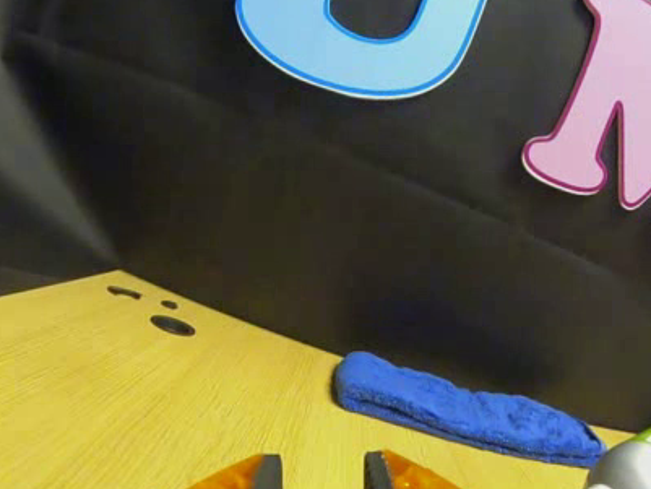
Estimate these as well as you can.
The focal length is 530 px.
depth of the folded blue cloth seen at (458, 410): 0.614 metres.
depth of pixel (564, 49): 0.628 metres.
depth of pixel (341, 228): 0.705 metres.
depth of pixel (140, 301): 0.699 metres.
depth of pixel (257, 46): 0.644 metres.
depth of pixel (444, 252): 0.701 metres.
